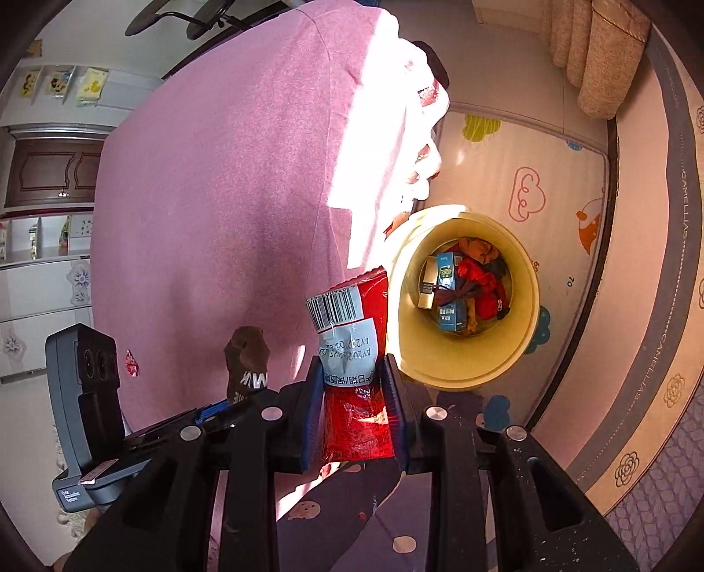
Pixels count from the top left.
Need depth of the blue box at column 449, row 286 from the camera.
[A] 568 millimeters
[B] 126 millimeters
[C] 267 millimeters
A
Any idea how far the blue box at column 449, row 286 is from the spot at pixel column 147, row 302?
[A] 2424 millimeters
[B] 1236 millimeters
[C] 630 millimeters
C
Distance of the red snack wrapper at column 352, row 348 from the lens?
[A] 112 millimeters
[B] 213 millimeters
A
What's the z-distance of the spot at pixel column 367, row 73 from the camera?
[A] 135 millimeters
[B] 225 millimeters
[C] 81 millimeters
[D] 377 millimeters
B
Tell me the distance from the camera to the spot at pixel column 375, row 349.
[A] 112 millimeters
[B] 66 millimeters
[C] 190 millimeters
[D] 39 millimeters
A
